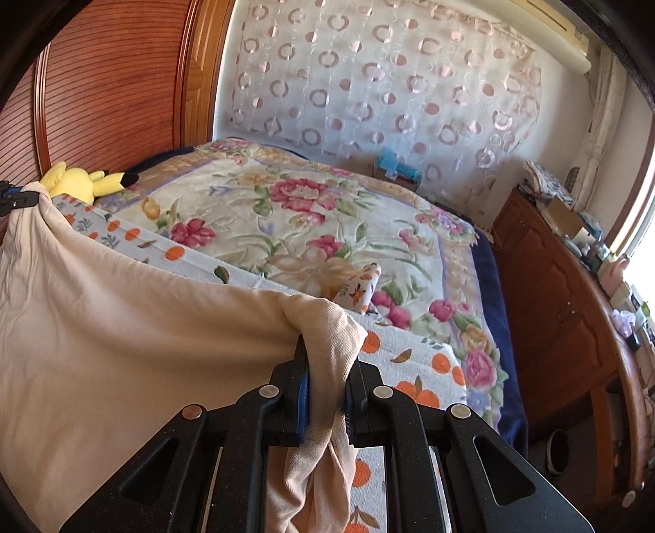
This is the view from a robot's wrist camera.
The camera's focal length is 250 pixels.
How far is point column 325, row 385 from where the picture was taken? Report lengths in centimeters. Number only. 9.2
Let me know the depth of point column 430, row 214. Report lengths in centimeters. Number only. 108.9
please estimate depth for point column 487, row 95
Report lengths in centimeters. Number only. 110.4
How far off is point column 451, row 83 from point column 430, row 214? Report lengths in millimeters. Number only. 1074
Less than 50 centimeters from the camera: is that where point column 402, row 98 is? No.
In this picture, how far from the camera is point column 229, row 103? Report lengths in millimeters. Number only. 1625
